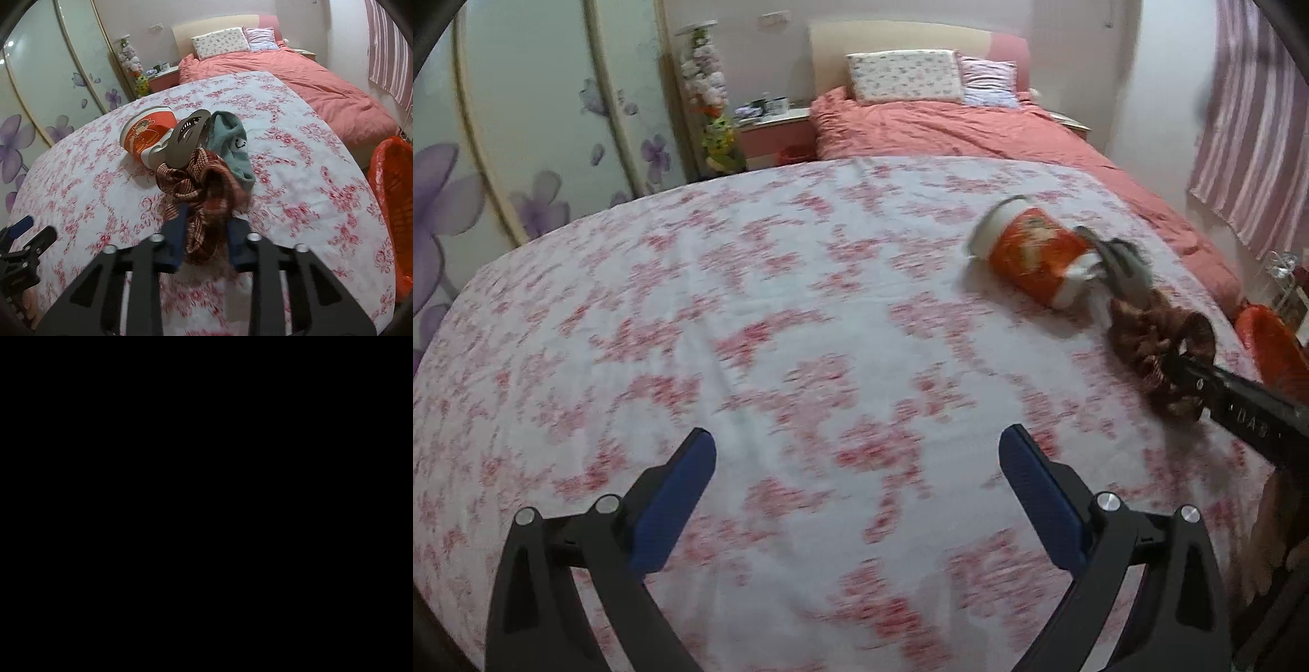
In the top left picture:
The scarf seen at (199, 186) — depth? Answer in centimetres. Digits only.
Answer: 12.1
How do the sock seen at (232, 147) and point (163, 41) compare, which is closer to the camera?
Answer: sock seen at (232, 147)
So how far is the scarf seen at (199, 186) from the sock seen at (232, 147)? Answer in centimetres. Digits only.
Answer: 6.9
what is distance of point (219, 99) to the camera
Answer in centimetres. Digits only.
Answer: 27.1
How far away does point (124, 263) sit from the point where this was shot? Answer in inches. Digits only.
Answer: 2.4
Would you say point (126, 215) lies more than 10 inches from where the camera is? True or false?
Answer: False
